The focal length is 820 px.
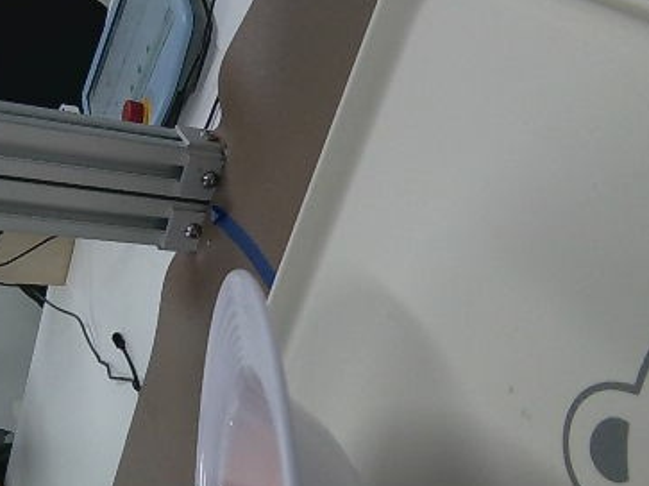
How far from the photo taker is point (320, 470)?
0.207 meters

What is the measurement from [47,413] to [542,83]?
1083 millimetres

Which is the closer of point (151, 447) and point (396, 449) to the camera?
point (396, 449)

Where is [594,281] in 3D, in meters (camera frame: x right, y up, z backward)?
(0.074, -0.011, -0.239)

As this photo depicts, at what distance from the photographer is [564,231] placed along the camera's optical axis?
0.822ft

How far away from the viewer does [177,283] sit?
0.504 metres

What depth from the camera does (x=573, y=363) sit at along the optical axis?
0.242 metres

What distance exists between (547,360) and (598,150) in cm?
6.2

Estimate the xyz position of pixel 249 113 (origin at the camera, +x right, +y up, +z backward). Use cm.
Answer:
(-4.0, 6.9, -44.0)

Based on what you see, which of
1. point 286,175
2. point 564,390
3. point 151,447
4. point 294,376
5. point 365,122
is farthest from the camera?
point 151,447

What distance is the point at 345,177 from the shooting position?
1.150ft

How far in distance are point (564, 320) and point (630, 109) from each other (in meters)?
0.061

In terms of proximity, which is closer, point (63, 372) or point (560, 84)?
point (560, 84)

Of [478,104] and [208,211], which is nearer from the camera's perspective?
[478,104]

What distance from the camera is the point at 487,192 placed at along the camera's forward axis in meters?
0.280

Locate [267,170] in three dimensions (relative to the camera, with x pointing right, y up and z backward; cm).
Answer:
(-2.9, 3.7, -41.9)

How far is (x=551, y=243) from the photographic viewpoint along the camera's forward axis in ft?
0.833

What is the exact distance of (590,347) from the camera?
0.778 ft

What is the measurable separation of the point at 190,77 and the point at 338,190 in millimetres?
449

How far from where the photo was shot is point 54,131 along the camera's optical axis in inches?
16.12

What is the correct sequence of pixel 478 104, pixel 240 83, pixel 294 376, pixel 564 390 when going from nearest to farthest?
1. pixel 564 390
2. pixel 478 104
3. pixel 294 376
4. pixel 240 83

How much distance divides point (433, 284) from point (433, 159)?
0.046 meters

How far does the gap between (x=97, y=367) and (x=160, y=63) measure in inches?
15.60
